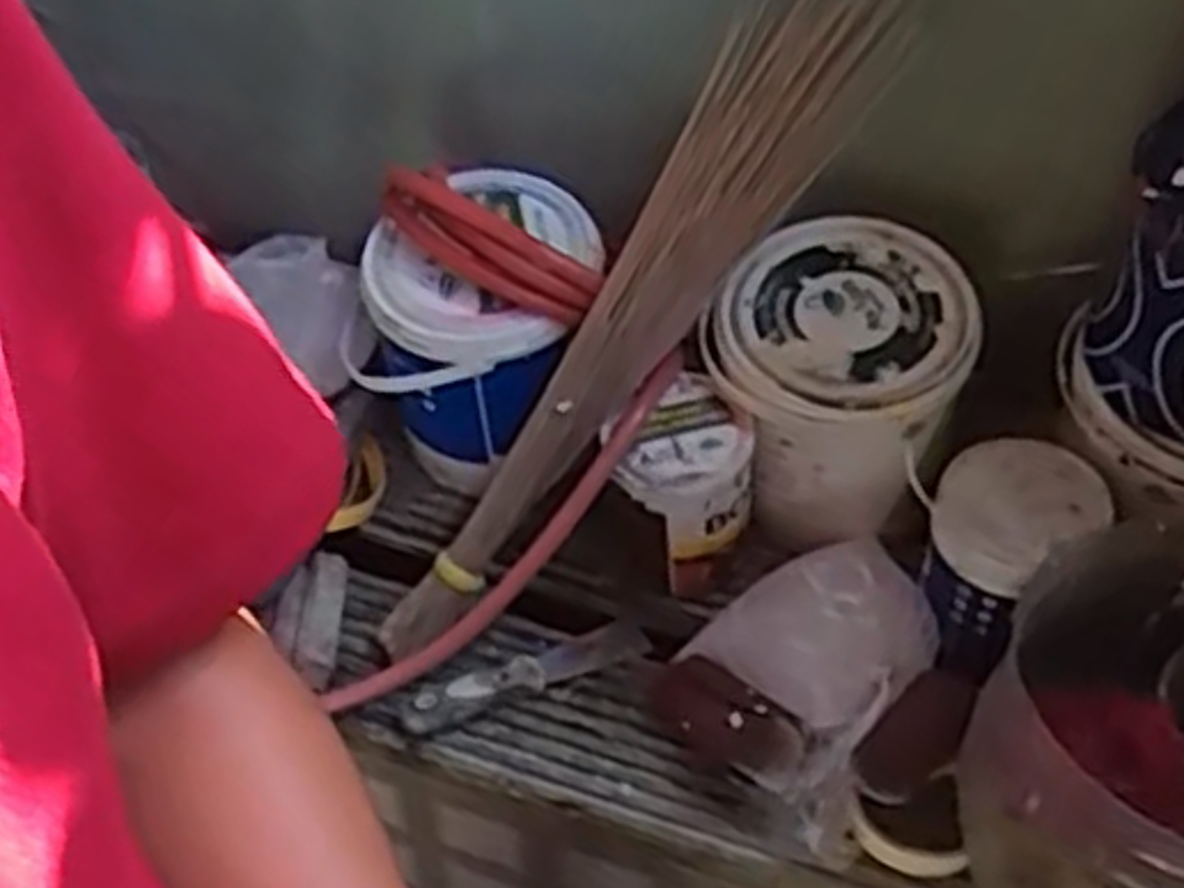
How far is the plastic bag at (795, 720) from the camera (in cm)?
100.1
